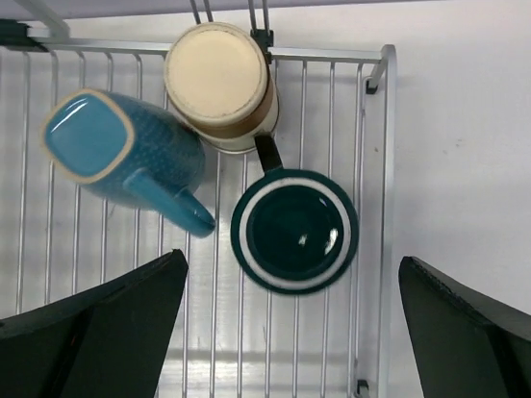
Input: Would pulling the light-blue mug near [116, 143] toward the tan-brown cup mean dragging it to the left in the image?
Output: No.
Input: If the wrist camera were remounted upside down, on which side of the gripper would the tan-brown cup show up in its photos, left or right?
Output: Right.
Input: Once the photo is flipped top to bottom, which side of the frame holds the light-blue mug near [116, 143], right or left?
Output: Left.
